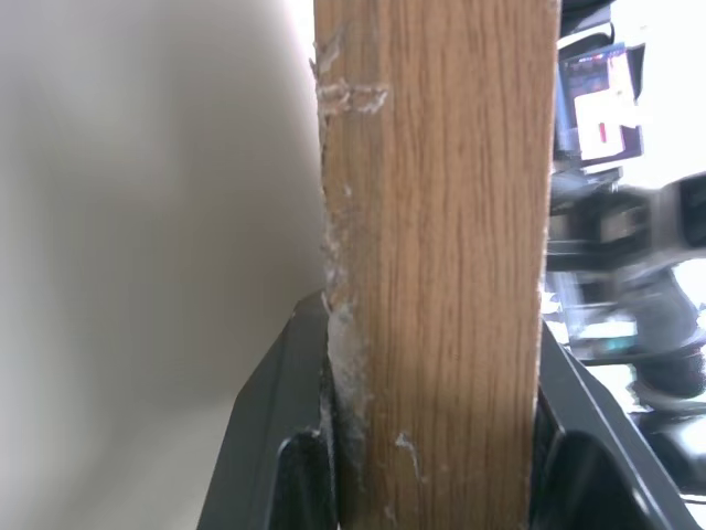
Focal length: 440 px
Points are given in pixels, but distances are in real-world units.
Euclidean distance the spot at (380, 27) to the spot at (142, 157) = 0.08 m
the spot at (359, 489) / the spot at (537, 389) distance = 0.03 m
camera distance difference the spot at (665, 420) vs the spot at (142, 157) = 0.23 m
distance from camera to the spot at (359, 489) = 0.06 m
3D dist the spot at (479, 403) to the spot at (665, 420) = 0.38 m
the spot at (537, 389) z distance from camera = 0.06 m
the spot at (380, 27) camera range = 0.05 m
